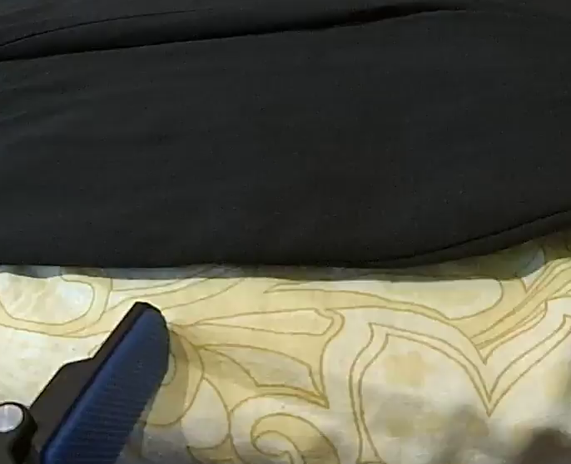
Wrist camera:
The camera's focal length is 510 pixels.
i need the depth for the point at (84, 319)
Approximately 13.1 cm.
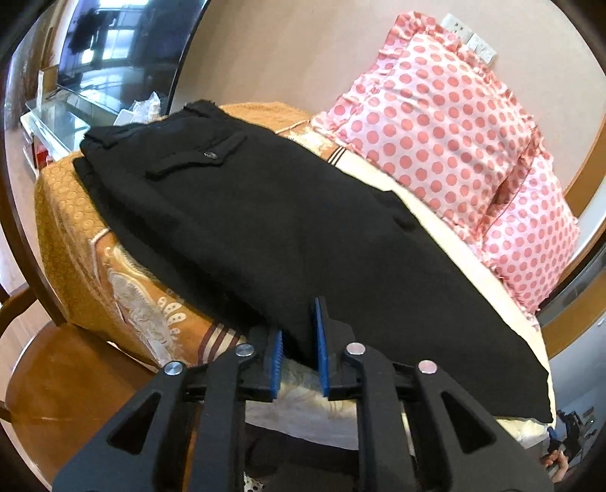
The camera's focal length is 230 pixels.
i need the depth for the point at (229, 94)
Approximately 60.5 cm.
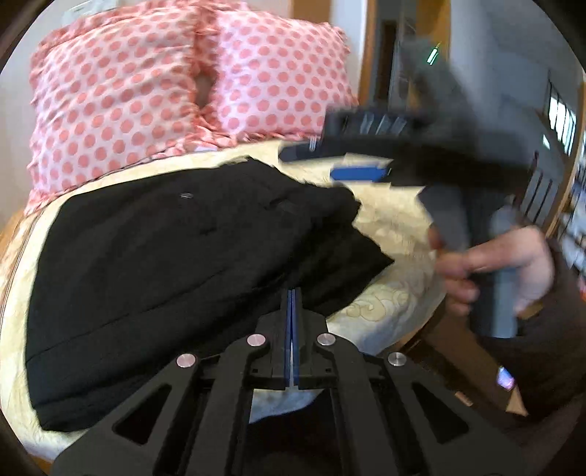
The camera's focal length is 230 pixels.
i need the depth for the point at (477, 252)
Approximately 10.6 cm.
